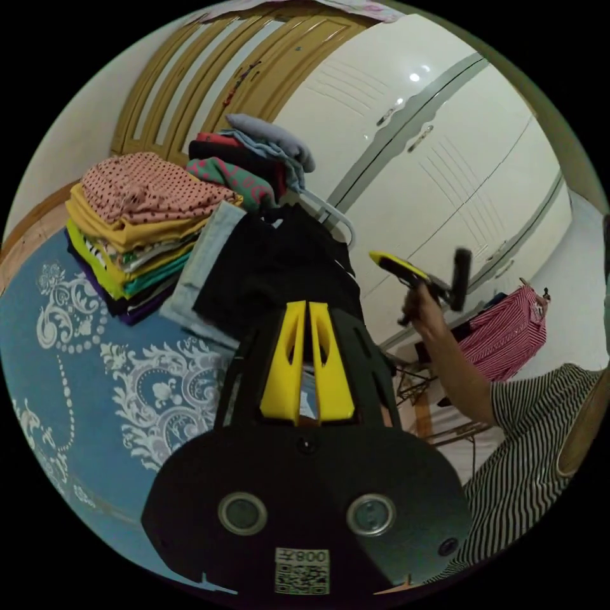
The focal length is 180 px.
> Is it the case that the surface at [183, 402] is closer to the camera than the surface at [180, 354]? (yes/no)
Yes
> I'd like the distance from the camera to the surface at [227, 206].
The camera is 28.5 cm from the surface at [227, 206].
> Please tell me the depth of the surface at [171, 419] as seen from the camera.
About 24.9 cm.
